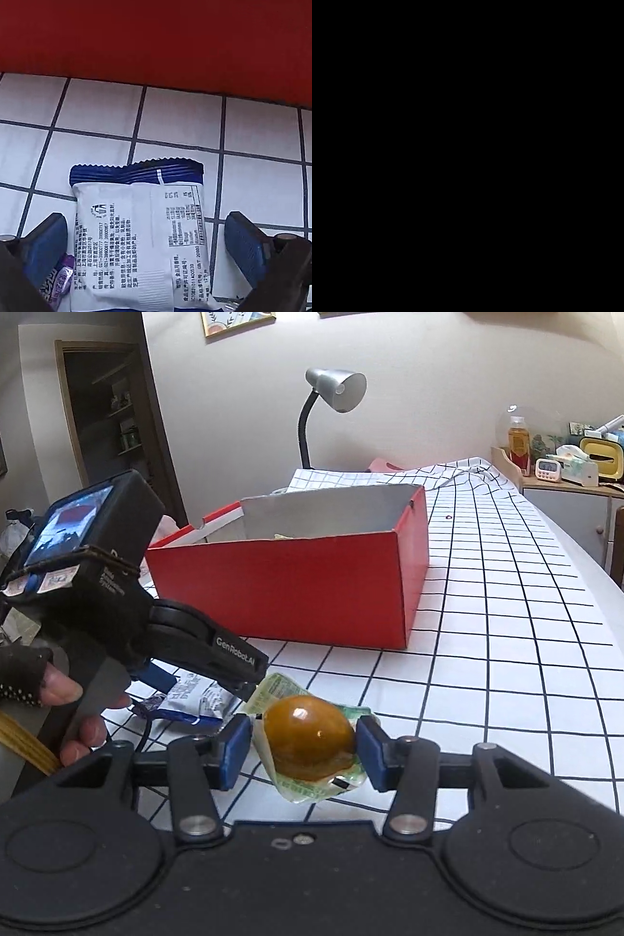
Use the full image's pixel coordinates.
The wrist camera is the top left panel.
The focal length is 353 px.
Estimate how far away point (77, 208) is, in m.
0.151
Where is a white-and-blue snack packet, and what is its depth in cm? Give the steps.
Location: (145, 245)
Edge pixels: (72, 239), (207, 239)
Size in pixels = 207 - 72 = 135 px
Physical size: about 5.8 cm
Depth = focal length * physical size / size in pixels = 353 * 5.8 / 135 = 15.2 cm
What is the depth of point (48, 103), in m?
0.201
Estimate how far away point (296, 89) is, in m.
0.184
